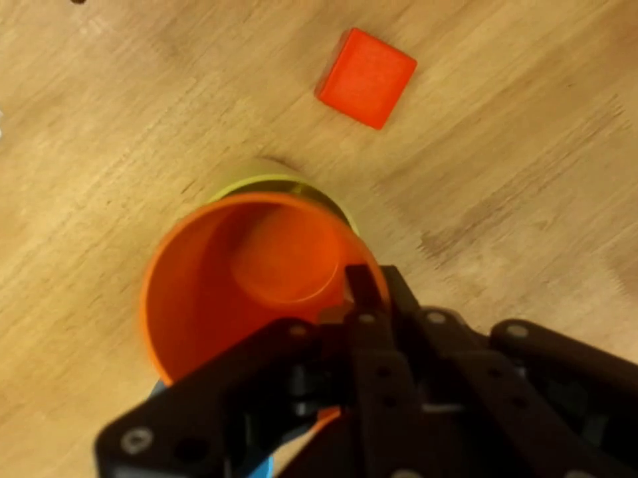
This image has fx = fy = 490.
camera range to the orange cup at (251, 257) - 9 inches
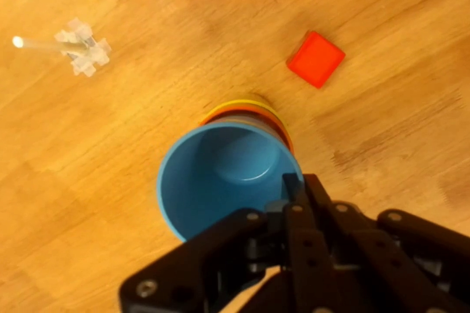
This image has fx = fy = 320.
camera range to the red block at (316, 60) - 11 inches
